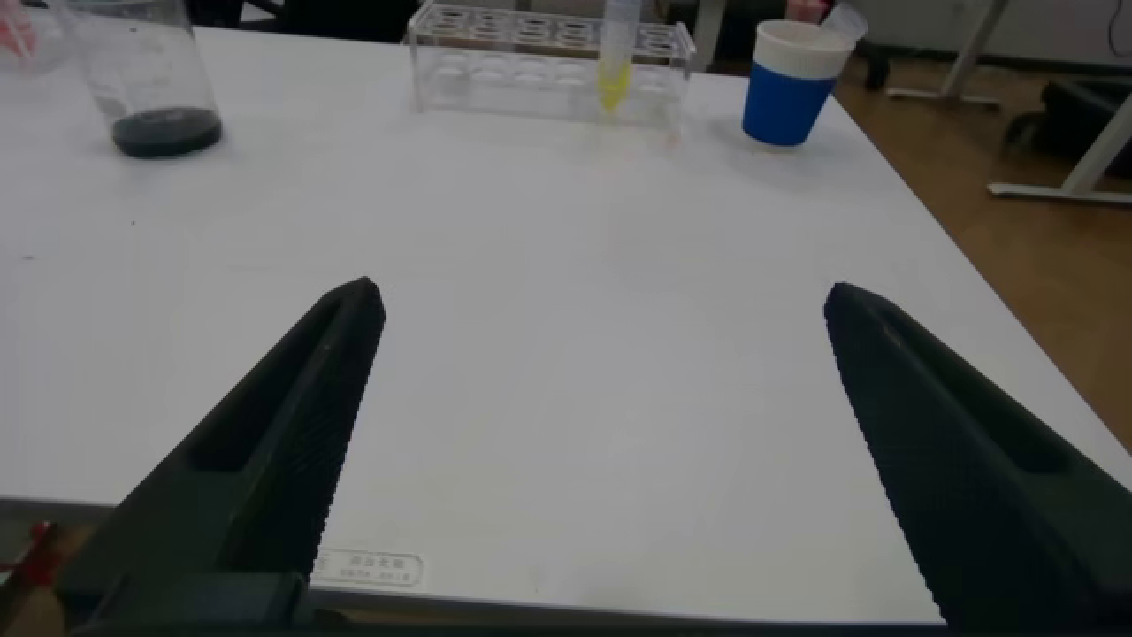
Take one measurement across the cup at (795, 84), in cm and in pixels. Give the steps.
Physical size ≈ 6.3 cm
Edges: (751, 77), (830, 90)
Size in pixels = √((830 - 751)² + (90 - 77)²) = 80 px
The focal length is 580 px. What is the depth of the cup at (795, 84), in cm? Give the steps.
Depth = focal length · physical size / size in pixels = 580 · 6.3 / 80 = 45.7 cm
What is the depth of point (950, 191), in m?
2.055
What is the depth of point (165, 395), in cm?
26.6
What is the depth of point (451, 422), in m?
0.268
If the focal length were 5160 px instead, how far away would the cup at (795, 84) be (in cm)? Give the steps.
Depth = focal length · physical size / size in pixels = 5160 · 6.3 / 80 = 406.4 cm
